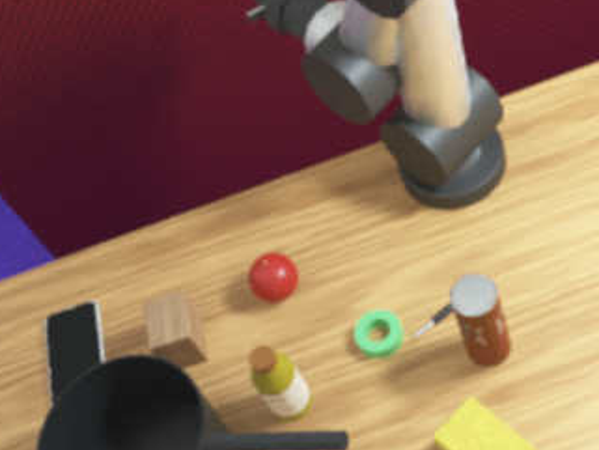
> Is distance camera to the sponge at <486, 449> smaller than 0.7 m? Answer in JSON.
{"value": false}
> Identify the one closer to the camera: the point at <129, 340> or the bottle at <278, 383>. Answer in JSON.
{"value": "bottle at <278, 383>"}
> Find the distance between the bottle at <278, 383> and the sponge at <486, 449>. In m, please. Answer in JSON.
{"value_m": 0.24}
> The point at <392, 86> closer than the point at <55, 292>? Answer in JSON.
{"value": true}
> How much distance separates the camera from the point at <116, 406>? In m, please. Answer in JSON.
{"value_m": 1.35}
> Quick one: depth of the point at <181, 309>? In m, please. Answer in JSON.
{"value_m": 1.35}
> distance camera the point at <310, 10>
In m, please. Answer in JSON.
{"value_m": 1.32}
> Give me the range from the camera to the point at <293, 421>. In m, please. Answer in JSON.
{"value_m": 1.30}
